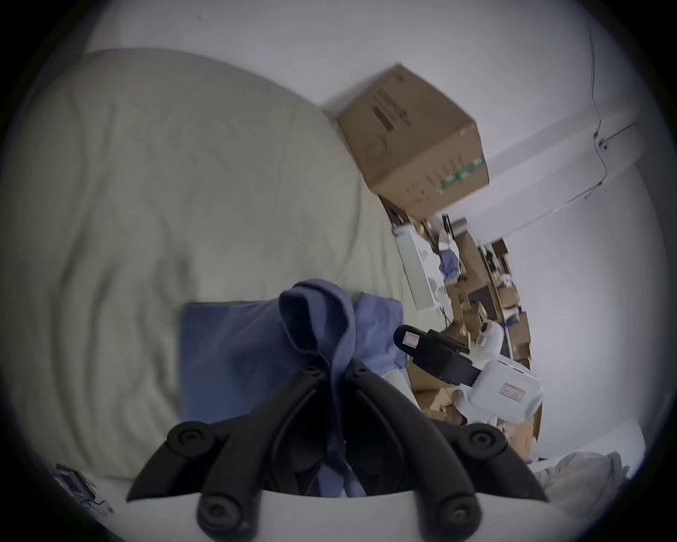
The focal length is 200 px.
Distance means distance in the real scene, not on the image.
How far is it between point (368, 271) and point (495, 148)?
2.040 metres

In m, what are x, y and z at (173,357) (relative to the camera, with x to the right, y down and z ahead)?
(-0.176, 0.091, 0.153)

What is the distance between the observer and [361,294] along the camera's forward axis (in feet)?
1.206

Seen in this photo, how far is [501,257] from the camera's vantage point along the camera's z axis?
85.26 inches

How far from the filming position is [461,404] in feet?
0.610

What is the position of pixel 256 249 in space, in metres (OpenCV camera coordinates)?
(-0.126, -0.034, 0.289)

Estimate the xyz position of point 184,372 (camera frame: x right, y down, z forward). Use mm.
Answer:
(-163, 105, 152)

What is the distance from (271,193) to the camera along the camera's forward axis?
35.6 centimetres

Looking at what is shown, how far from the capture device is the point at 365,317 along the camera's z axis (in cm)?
35.4

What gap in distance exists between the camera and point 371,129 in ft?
2.475

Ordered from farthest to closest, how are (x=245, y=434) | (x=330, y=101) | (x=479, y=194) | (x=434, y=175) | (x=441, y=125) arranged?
(x=479, y=194)
(x=330, y=101)
(x=434, y=175)
(x=441, y=125)
(x=245, y=434)

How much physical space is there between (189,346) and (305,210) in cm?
33.0

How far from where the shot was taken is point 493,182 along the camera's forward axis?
64.12 inches

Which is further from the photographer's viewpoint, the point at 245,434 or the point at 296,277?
the point at 296,277

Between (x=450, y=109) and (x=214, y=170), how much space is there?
786mm

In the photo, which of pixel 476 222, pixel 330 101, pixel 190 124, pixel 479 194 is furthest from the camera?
pixel 476 222

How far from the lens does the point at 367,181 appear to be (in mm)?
756

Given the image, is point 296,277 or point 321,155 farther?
point 321,155

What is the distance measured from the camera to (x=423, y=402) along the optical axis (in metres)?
1.020

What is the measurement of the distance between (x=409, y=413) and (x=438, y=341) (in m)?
0.211

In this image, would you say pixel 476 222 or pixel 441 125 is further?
pixel 476 222

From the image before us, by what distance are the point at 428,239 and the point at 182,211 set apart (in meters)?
1.063

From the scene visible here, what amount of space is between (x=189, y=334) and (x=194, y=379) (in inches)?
1.96
